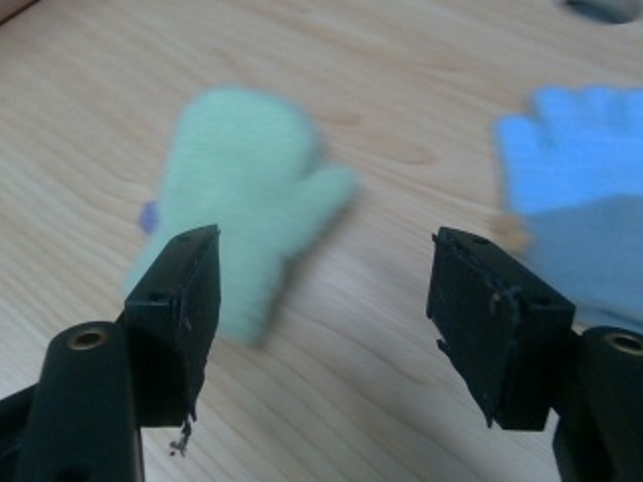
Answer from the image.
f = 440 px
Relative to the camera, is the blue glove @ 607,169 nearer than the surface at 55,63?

yes

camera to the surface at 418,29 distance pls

26 centimetres, roughly.

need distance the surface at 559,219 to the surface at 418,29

Around 14 centimetres.

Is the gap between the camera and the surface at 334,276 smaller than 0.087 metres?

no

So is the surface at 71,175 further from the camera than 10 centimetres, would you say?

yes

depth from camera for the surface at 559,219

Approximately 19 centimetres.

